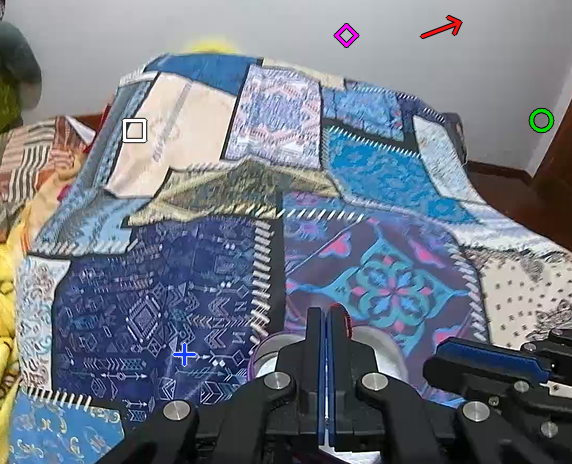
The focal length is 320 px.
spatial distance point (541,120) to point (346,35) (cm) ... 145.7
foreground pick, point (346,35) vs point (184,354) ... point (184,354)
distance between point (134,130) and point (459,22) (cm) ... 151.7
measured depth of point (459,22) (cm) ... 115.1
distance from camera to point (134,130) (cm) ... 46.4
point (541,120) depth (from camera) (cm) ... 154.1
